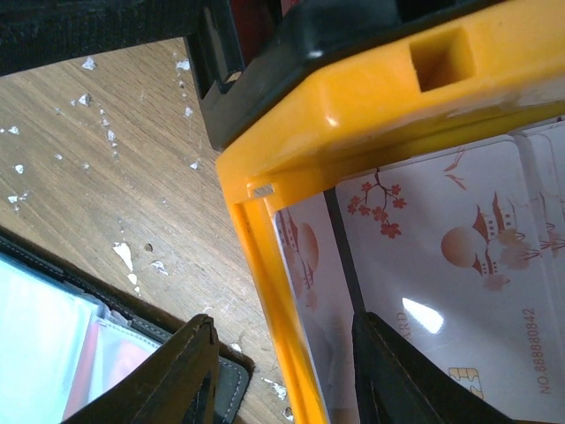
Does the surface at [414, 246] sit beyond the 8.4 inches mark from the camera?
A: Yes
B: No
B

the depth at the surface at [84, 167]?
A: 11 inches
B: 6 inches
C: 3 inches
B

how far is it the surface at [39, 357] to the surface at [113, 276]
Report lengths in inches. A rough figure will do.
2 inches

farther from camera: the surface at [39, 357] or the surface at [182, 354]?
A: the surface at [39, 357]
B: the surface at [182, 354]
A

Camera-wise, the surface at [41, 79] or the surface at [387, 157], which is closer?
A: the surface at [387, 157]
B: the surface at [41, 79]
A

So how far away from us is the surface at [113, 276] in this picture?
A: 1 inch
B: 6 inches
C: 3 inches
B

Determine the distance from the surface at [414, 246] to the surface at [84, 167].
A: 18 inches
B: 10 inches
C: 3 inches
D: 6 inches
D

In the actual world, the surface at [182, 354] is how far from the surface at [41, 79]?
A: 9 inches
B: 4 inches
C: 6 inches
C

